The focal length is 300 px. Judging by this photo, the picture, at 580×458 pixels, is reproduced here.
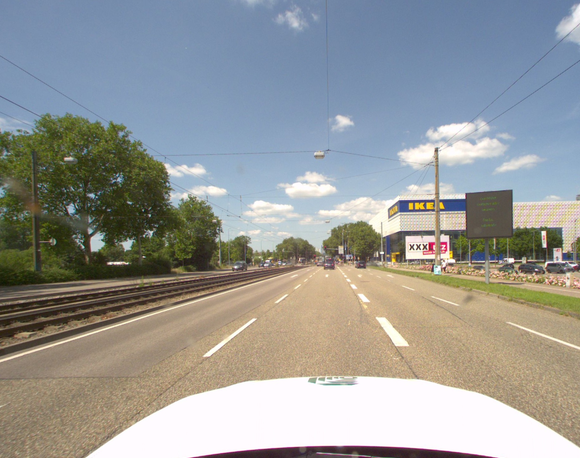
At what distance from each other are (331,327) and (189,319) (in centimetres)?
395

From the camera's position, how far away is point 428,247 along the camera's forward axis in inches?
2085

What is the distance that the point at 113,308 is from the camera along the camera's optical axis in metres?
10.3

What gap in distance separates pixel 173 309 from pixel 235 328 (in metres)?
4.08

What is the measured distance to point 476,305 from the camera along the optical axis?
9.46 meters

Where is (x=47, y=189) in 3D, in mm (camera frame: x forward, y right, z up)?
(37252, -25816, 3925)

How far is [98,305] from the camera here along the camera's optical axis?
11.9 m

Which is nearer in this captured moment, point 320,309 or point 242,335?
point 242,335

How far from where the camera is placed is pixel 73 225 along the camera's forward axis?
36.5 metres

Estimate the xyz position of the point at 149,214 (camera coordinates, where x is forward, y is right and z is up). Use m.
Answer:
(45.20, -18.84, 1.71)

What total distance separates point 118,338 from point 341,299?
24.8 ft

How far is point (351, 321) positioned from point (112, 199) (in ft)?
118

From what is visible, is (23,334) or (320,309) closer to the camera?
(23,334)

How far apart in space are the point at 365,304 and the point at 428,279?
15.8m

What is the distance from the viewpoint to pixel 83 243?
36537 mm

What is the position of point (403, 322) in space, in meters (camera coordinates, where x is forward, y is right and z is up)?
(6.93, 2.80, -2.24)

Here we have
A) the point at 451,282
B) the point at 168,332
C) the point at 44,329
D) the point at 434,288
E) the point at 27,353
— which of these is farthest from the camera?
the point at 451,282

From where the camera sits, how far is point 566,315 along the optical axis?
748cm

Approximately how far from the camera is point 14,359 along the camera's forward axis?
537 centimetres

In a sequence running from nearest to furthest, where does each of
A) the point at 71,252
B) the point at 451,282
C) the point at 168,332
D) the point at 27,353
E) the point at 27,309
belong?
the point at 27,353
the point at 168,332
the point at 27,309
the point at 451,282
the point at 71,252

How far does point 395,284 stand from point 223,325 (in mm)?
14799

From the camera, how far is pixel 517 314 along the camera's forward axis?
7.70 m

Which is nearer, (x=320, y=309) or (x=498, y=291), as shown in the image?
(x=320, y=309)
